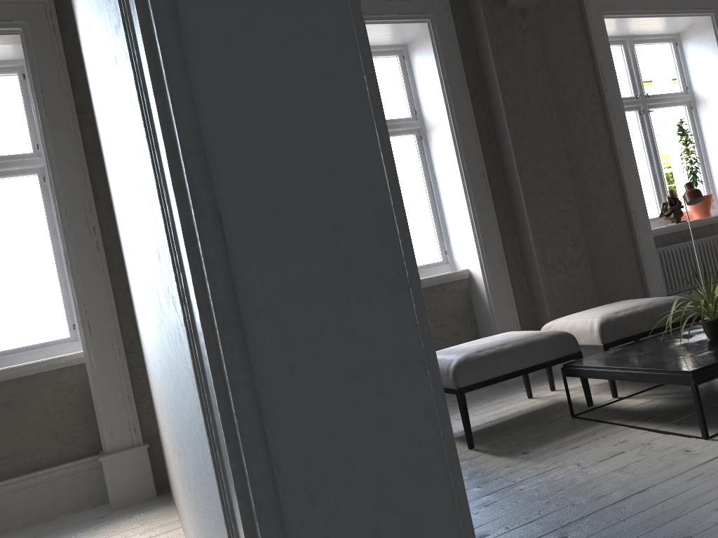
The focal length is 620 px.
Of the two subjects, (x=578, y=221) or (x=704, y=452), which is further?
(x=578, y=221)

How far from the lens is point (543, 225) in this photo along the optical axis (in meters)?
4.61

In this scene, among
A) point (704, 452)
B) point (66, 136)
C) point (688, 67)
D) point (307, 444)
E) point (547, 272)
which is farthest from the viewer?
point (688, 67)

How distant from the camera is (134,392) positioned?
3.59m

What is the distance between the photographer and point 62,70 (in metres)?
3.59

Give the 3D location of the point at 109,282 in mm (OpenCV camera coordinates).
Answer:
(-1586, 79, 3567)

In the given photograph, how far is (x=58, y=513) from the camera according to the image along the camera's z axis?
3544 mm

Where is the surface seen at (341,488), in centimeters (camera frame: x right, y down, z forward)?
(-4, 20, 57)

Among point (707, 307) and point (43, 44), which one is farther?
point (43, 44)

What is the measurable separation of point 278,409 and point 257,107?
280 mm

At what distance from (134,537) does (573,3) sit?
5019mm

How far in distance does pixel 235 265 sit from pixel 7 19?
3838mm

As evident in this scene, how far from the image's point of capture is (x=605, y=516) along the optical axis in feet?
6.81

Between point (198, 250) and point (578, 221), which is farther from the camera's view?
point (578, 221)

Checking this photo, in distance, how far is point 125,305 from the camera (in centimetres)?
362

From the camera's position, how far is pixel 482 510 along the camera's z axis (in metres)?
2.36

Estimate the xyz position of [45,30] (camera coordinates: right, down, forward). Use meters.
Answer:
(-1.96, -1.38, 3.58)

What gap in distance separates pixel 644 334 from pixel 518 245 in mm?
1289

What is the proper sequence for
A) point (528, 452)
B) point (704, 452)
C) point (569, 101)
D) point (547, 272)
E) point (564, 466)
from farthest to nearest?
point (569, 101) → point (547, 272) → point (528, 452) → point (564, 466) → point (704, 452)

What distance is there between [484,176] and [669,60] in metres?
8.53

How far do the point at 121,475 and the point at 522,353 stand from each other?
232 cm

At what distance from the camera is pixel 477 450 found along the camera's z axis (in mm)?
3127

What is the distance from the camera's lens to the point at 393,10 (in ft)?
14.8
